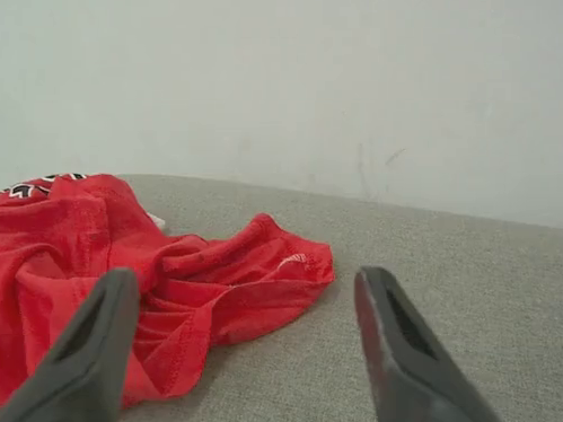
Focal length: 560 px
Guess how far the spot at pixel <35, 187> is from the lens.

39.2 cm

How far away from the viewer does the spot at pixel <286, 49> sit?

61.7 cm

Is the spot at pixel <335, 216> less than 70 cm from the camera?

yes

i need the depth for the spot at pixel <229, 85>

65.9 cm

